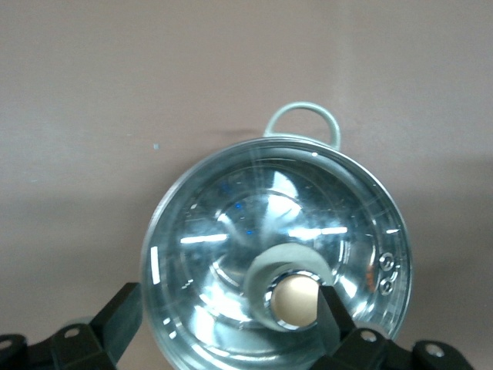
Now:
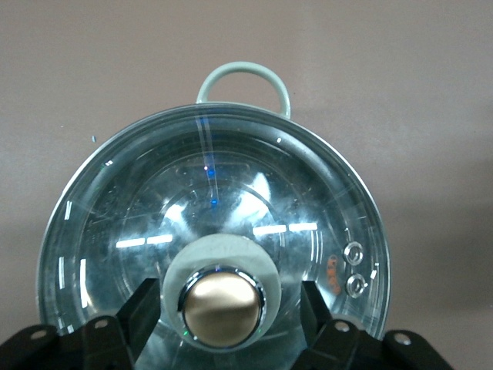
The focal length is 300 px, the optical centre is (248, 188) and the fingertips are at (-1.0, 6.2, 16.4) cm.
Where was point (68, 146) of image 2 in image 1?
[134, 152]
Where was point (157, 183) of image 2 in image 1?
[215, 191]
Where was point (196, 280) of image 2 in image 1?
[279, 280]
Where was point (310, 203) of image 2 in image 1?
[342, 210]
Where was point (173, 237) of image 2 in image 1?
[227, 236]
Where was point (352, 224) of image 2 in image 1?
[379, 230]
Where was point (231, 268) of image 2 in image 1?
[300, 270]
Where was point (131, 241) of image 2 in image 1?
[193, 238]
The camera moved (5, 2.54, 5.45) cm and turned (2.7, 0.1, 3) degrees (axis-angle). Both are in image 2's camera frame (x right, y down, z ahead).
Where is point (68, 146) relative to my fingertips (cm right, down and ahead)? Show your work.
Match in image 1: (134, 152)
Lens distortion: small
Corrected for the turn = (134, 152) rotated by (-2.7, -0.1, -3) degrees = (133, 172)
Shift in x = 133 - 68 = 65 px
Pixels from centre = 133 - 248 = -115 px
Depth = (focal length · move right - pixels from centre · move ahead) / shift = (300 · 5 - (-115) · 5.45) / 65 = (1500 - (-626.75)) / 65 = 2126.75 / 65 = 32.7 cm
Right of the camera ≈ -19.9 cm
Down from the camera ≈ -4.6 cm
Offset = (right, down, depth) - fingertips = (-19.9, -4.6, 32.7) - (-1.0, 6.2, 16.4) = (-18.9, -10.8, 16.3) cm
Between the fingers? no
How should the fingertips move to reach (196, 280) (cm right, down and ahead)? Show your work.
Match in image 1: (279, 280)
Lens distortion: small
Corrected for the turn = (279, 280) rotated by (-2.7, -0.1, -3) degrees = (284, 294)
Shift in x = 284 - 196 = 88 px
Pixels from centre = 284 - 248 = 36 px
Depth = (focal length · move right - pixels from centre · move ahead) / shift = (300 · 5 - 36 · 5.45) / 88 = (1500 - 196.2) / 88 = 1303.8 / 88 = 14.8 cm
Right of the camera = (x - centre x) · depth / focal length = (196 - 248) · 14.8 / 300 = -2.6 cm
Down from the camera = (y - centre y) · depth / focal length = (280 - 188) · 14.8 / 300 = 4.5 cm
Offset = (right, down, depth) - fingertips = (-2.6, 4.5, 14.8) - (-1.0, 6.2, 16.4) = (-1.6, -1.7, -1.6) cm
Between the fingers? maybe
